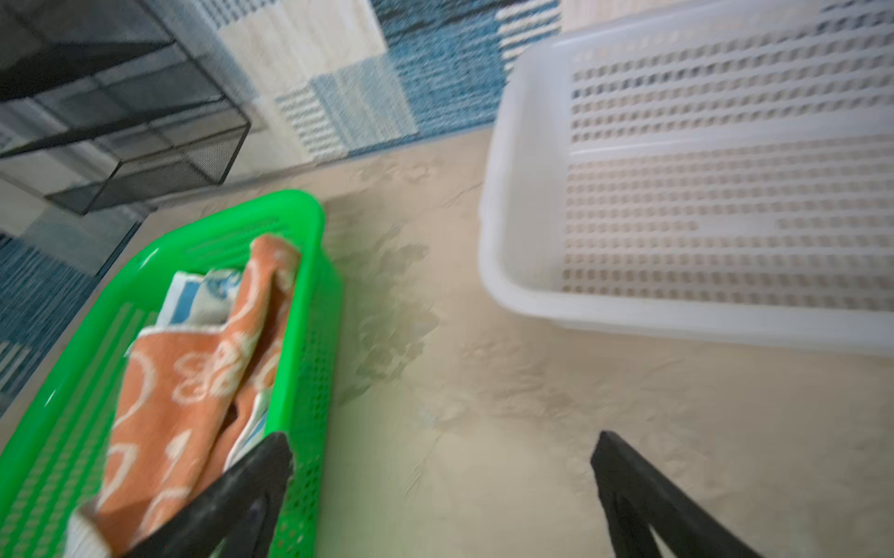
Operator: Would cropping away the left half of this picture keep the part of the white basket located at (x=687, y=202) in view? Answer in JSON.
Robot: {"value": "yes"}
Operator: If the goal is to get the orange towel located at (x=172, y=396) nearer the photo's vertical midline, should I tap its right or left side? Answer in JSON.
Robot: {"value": "left"}
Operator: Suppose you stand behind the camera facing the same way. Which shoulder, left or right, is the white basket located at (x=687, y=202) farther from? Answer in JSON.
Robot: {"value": "left"}
